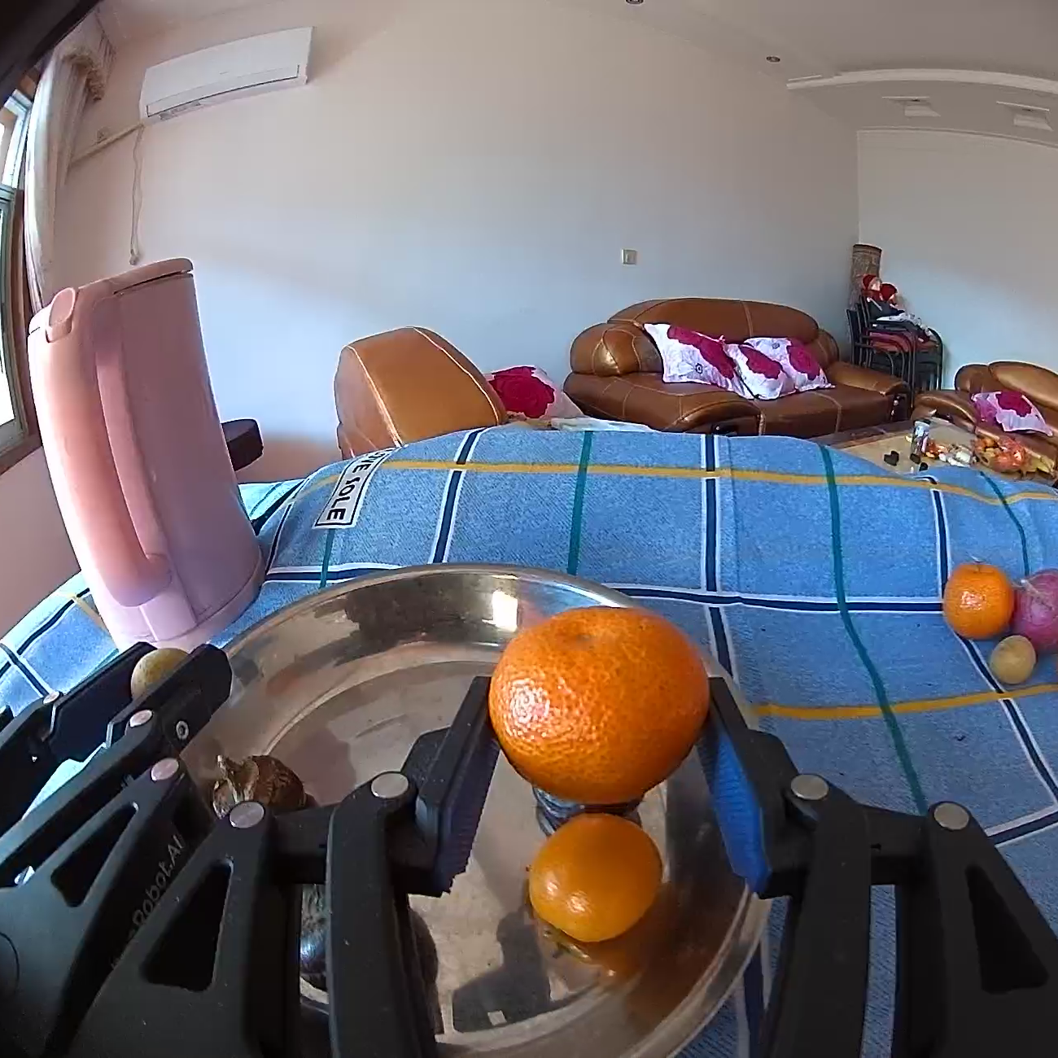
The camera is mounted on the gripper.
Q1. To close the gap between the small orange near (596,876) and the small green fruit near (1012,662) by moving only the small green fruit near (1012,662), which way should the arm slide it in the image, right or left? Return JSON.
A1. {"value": "left"}

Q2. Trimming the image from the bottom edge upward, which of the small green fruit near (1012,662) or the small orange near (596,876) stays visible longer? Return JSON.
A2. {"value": "the small green fruit"}

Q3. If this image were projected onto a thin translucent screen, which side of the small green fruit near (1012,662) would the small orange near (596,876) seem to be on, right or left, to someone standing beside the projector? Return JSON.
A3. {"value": "left"}

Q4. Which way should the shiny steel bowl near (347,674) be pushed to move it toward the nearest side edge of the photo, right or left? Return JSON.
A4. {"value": "left"}

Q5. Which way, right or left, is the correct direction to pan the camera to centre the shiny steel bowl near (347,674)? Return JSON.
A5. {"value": "left"}

